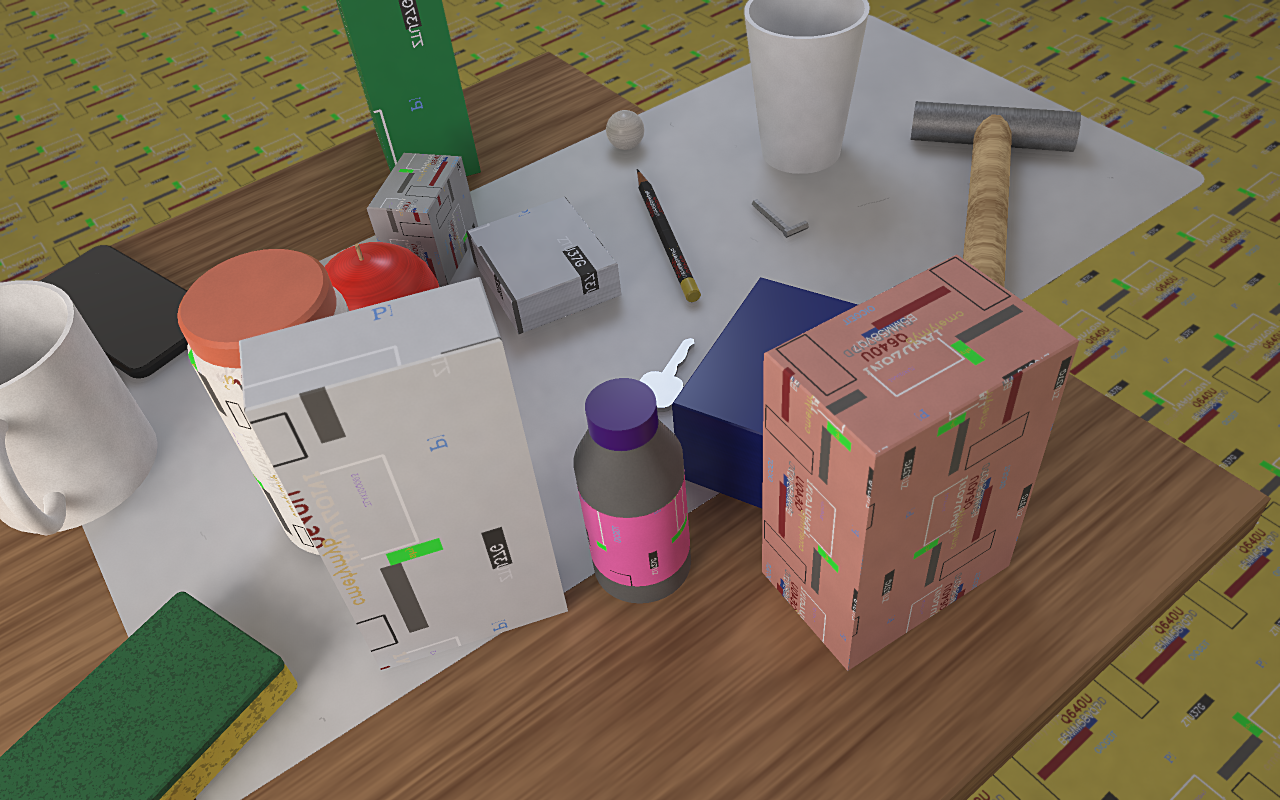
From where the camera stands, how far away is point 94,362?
0.537 metres

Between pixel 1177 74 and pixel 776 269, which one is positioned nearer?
pixel 776 269

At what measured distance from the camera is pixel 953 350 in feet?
1.276

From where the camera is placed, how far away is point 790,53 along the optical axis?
2.144 ft

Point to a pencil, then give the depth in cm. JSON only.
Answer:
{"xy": [668, 240], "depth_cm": 67.5}

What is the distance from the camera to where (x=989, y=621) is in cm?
47.7

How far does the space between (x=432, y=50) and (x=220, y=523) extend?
33.8cm

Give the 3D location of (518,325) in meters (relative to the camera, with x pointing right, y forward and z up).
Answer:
(-0.074, 0.632, 0.045)

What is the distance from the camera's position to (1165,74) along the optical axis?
2448mm

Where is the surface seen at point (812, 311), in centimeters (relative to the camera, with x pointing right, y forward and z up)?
(9.1, 54.4, 4.7)

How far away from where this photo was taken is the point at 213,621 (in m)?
0.481

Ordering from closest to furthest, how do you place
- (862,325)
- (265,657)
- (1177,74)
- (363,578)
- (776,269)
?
(862,325) < (363,578) < (265,657) < (776,269) < (1177,74)

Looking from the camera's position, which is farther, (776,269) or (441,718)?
(776,269)

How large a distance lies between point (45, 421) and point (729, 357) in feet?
1.123

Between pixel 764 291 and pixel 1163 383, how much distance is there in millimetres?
1486

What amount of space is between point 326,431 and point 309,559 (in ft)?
0.607

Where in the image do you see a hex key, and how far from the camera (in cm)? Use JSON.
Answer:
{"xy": [779, 222], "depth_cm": 68.5}

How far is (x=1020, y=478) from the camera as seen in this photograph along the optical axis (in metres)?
0.438

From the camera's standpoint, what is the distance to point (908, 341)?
0.394m
